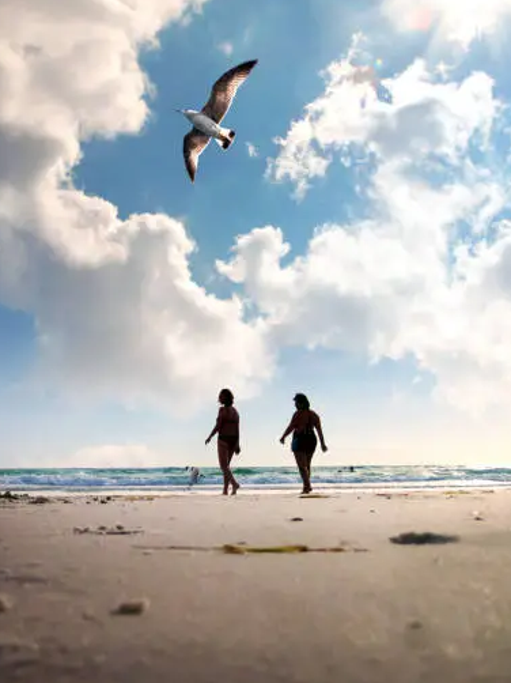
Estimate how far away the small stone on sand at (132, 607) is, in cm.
214.3
